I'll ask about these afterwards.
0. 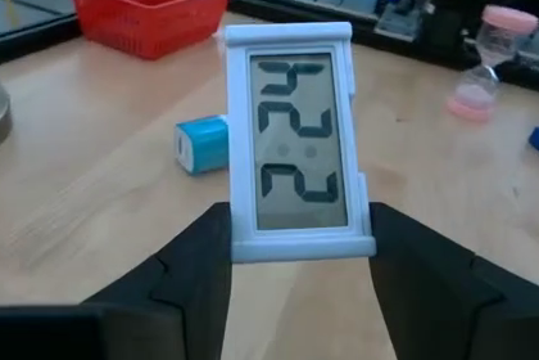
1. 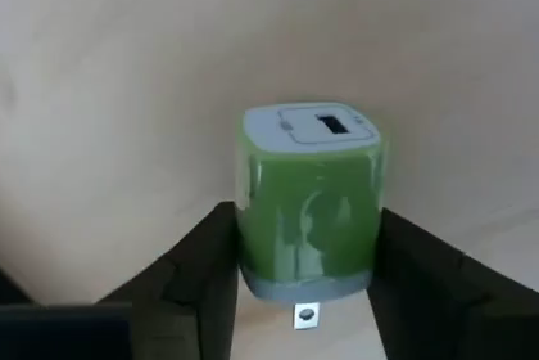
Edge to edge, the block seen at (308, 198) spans 0.029 m.
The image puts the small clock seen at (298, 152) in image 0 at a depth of 0.104 m.
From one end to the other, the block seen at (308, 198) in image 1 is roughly 0.042 m.
